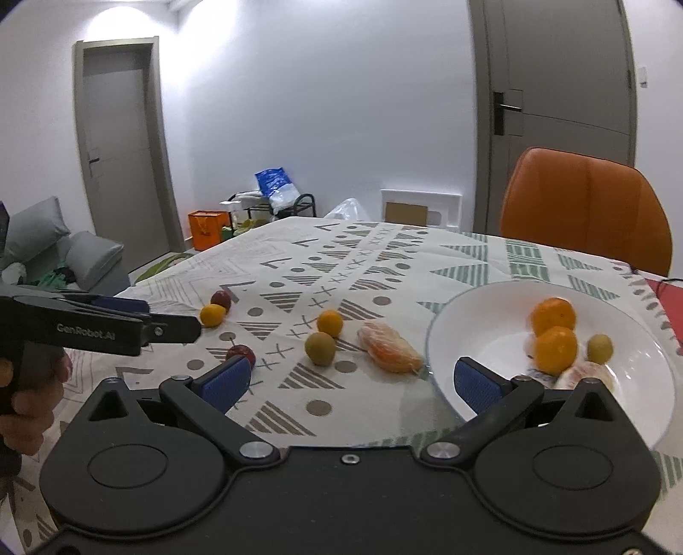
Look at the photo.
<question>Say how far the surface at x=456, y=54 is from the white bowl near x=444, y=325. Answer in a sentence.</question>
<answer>Measured point to point, the surface at x=456, y=54 and the white bowl near x=444, y=325 are 163.2 cm apart.</answer>
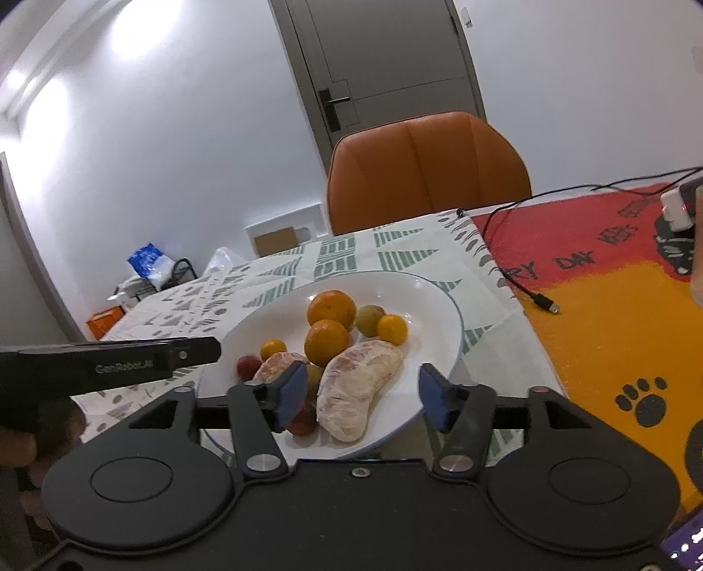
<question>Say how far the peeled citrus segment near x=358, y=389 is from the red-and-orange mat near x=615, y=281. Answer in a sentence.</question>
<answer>Measured point to point, the peeled citrus segment near x=358, y=389 and the red-and-orange mat near x=615, y=281 are 26.2 cm apart.</answer>
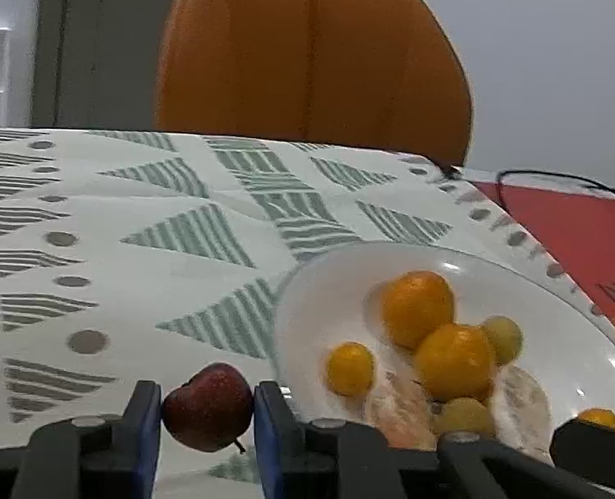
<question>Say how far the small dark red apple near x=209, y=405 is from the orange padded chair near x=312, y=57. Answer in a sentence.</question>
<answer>Measured point to point, the small dark red apple near x=209, y=405 and the orange padded chair near x=312, y=57 are 73.3 cm apart.</answer>
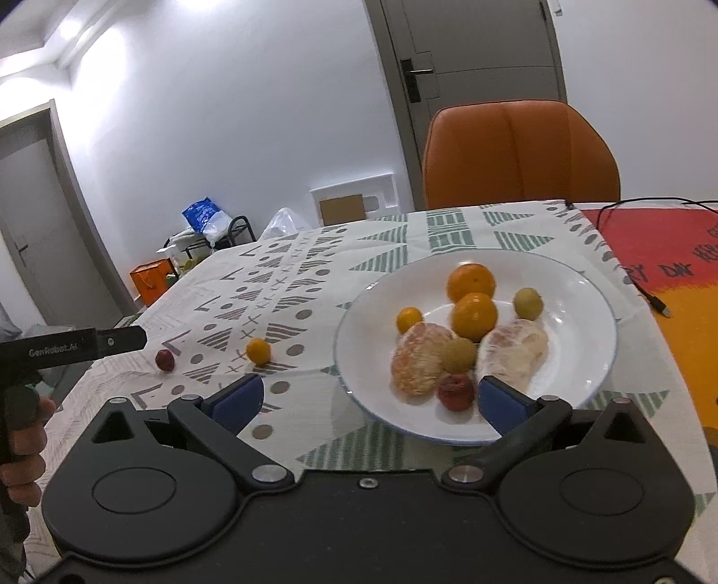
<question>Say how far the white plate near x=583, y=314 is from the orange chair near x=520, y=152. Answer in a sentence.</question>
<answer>Measured point to point, the white plate near x=583, y=314 and the orange chair near x=520, y=152 are 60.4 cm apart.</answer>
